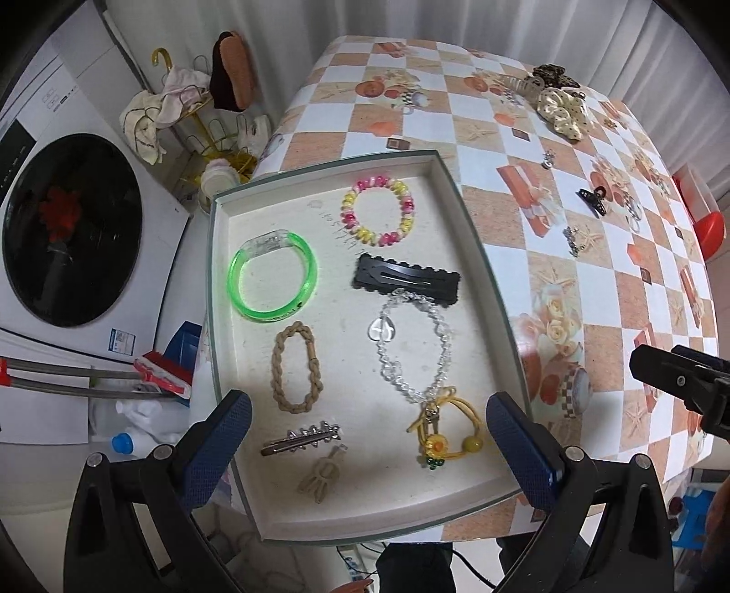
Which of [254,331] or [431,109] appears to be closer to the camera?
[254,331]

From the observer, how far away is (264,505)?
0.170m

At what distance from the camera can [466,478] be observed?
18.1cm

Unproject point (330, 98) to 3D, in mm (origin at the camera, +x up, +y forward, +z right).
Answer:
(285, 295, -50)

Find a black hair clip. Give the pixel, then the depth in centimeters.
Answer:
(406, 278), 21.4 centimeters

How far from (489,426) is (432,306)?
124 millimetres

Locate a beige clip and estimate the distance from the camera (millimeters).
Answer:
[322, 475], 184 millimeters

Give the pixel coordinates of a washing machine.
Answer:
[69,228]

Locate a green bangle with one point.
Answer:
[273, 276]

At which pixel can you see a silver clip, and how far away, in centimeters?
(301,440), 19.0 centimeters

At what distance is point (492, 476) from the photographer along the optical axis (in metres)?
0.181

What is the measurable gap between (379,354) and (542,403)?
0.147m

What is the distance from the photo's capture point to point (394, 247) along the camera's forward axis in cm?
22.8

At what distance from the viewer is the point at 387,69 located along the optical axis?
32.1 centimetres

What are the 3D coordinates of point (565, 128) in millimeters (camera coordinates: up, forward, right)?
(262, 264, 282)

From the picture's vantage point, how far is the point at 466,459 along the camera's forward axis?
18.5cm

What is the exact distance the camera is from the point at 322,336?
21.0 centimetres

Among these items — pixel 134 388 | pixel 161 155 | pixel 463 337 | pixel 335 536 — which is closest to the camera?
pixel 335 536

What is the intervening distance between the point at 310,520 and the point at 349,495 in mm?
41

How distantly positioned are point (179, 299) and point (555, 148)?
3.547 ft

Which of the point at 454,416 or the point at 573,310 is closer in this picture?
the point at 454,416

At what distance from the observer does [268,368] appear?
0.672 ft

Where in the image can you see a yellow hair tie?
(445, 431)
